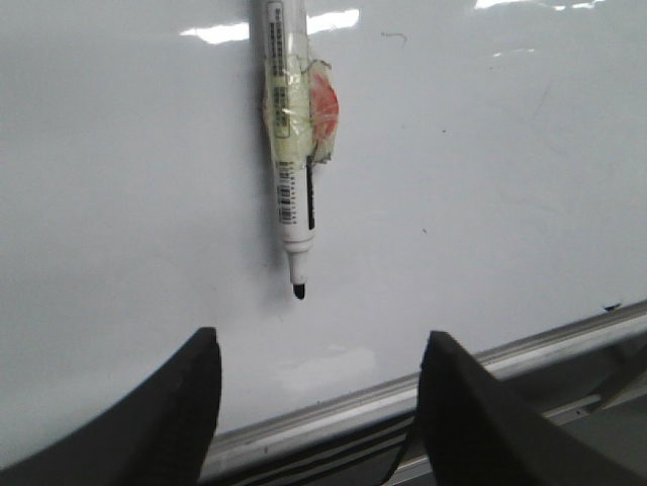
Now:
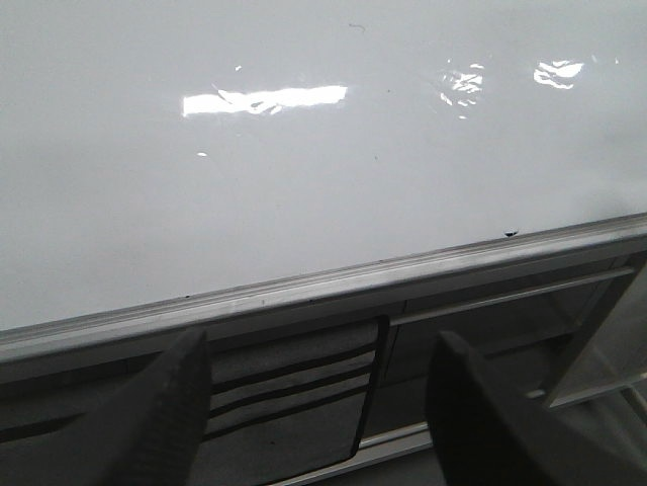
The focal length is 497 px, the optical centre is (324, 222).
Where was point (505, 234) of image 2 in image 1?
[605, 308]
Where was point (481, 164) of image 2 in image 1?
[578, 220]
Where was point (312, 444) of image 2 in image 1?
out of view
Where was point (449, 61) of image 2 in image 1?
[535, 77]
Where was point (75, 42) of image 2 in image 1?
out of view
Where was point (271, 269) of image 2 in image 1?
[275, 402]
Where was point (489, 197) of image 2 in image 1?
[587, 264]
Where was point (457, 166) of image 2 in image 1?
[543, 227]
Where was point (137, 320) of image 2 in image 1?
out of view
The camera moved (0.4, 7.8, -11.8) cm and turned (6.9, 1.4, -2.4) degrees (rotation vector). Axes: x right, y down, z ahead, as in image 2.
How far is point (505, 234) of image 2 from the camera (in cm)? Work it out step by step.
In image 1: (605, 308)
Lens distortion: small
With the camera's turn undone = (605, 308) rotated by (-6.9, -1.4, 2.4) degrees = (592, 381)
Shift in y = 381 − 234 = 147 px
Pixels from centre = 381 − 222 = 159 px
Depth = (focal length × move down − pixels from centre × move ahead) / shift = (497 × 7.8 − 159 × (-11.8)) / 147 = (3876.6 − (-1876.2)) / 147 = 5752.8 / 147 = 39.1 cm
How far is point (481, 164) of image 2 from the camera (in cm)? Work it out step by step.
In image 1: (578, 220)
Lens distortion: small
With the camera's turn undone = (578, 220) rotated by (-6.9, -1.4, 2.4) degrees = (563, 290)
Shift in y = 290 − 164 = 126 px
Pixels from centre = 290 − 222 = 68 px
Depth = (focal length × move down − pixels from centre × move ahead) / shift = (497 × 7.8 − 68 × (-11.8)) / 126 = (3876.6 − (-802.4)) / 126 = 4679 / 126 = 37.1 cm
